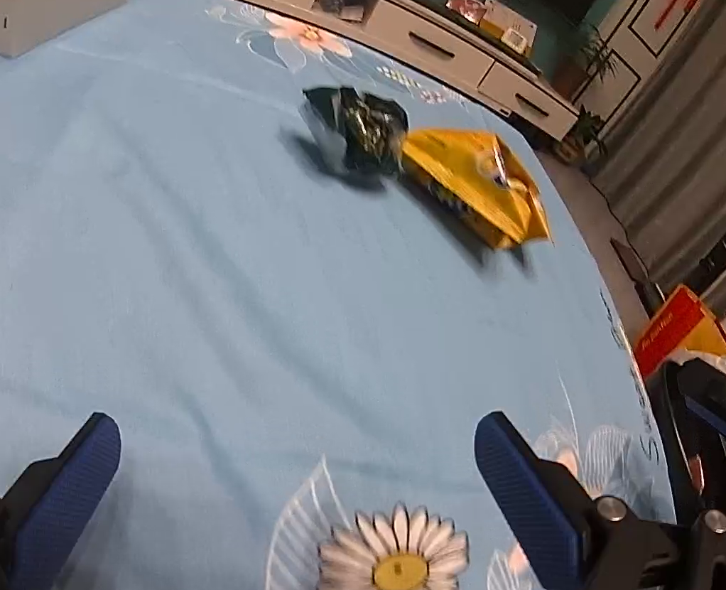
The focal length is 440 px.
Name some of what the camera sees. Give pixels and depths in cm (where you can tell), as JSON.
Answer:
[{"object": "red bag", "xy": [676, 332]}, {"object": "yellow snack bag", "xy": [477, 190], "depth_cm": 30.0}, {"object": "crumpled dark green wrapper", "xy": [360, 126], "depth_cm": 27.5}, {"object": "blue flowered tablecloth", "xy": [101, 264], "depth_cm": 16.8}]

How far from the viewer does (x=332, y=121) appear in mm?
262

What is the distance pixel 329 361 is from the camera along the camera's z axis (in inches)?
7.89

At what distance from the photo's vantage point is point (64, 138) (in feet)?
0.646

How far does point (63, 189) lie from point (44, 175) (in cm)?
1.7

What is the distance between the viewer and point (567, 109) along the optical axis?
205.2 cm

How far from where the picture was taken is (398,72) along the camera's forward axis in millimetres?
515

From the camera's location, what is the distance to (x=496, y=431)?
0.102m

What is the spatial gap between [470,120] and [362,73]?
0.522 feet

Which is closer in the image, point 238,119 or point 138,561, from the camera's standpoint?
point 138,561

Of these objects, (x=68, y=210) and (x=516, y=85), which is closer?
(x=68, y=210)

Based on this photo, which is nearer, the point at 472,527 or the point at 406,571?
the point at 406,571

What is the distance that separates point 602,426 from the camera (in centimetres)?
28.4

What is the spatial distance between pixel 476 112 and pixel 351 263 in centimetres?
42.9

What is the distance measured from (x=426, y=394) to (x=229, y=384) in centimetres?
10.1

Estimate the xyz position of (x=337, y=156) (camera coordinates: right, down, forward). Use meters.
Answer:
(-0.015, -0.093, 0.282)

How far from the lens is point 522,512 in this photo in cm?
8.5

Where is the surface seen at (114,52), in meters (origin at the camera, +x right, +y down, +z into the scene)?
(-0.195, -0.200, 0.271)
